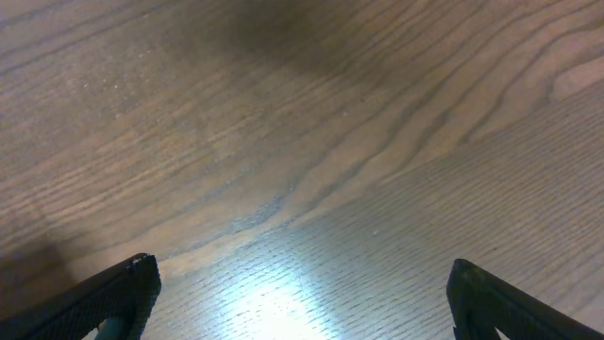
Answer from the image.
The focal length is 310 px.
**Question:** Which is nearer to the camera, would you say: the spot at 243,288 or the spot at 468,292? Return JSON.
**Answer:** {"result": "spot at 468,292"}

**Question:** Camera-to-spot at 472,72 range? [metres] Return JSON.
**Answer:** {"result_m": 0.230}

**Question:** From the camera, how far is the spot at 383,263? [metres] Return JSON.
**Answer:** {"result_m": 0.239}

